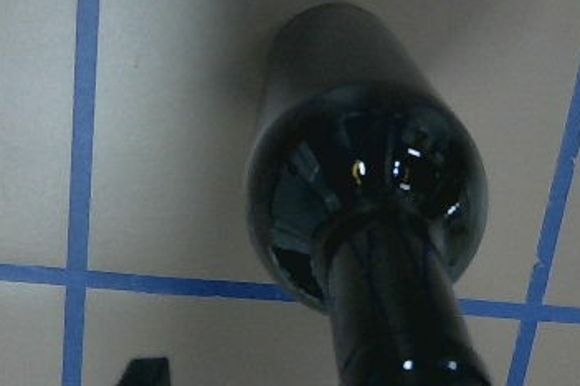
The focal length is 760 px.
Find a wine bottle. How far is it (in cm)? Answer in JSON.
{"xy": [366, 182], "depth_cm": 19.9}
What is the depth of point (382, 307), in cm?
15.1
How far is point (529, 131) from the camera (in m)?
0.38
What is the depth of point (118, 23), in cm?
35.5
